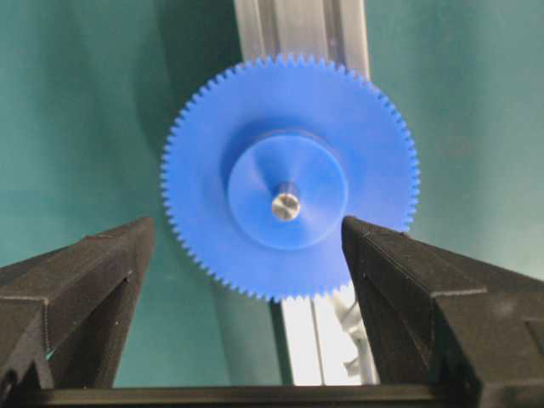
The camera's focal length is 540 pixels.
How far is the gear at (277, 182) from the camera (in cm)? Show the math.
Real size ~ 12.9 cm
Edges: (194, 257), (379, 90)
Size in the image = sqrt((379 - 194)**2 + (257 - 90)**2) = 249 px
Distance = focal length * real size / size in the image = 540 * 12.9 / 249 = 28.0 cm
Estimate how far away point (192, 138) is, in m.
0.267
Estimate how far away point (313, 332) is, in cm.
32.7
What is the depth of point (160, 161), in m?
0.335
